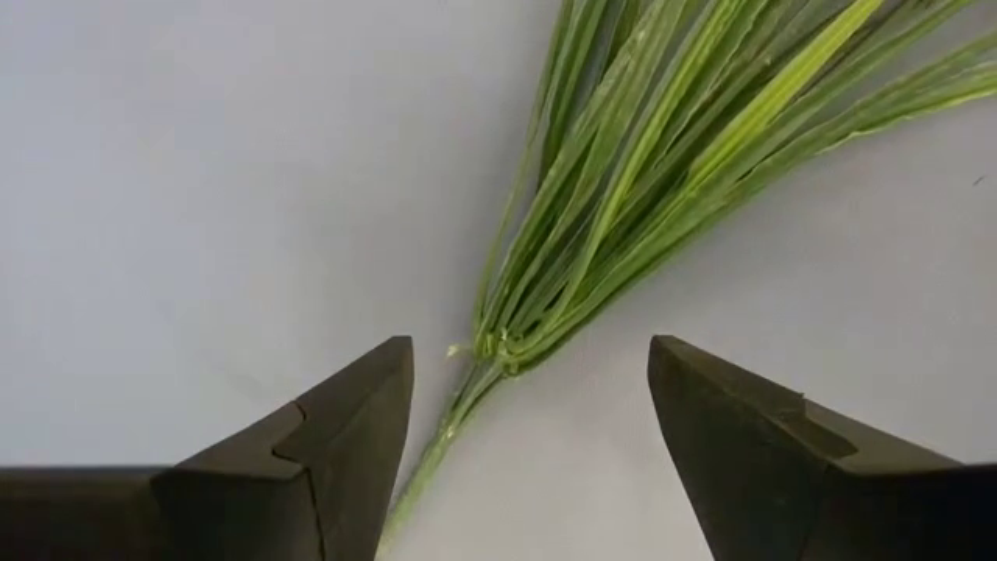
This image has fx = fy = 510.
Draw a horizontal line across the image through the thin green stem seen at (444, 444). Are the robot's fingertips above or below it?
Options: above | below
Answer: above
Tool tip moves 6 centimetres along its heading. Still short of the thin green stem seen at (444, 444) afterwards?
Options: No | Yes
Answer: No
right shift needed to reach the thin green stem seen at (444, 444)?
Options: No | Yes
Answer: No
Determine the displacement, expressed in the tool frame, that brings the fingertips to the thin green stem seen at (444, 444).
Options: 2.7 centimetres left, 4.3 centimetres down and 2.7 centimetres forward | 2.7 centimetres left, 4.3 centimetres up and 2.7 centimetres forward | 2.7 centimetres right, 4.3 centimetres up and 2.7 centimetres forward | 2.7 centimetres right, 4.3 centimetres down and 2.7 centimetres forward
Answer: 2.7 centimetres left, 4.3 centimetres down and 2.7 centimetres forward
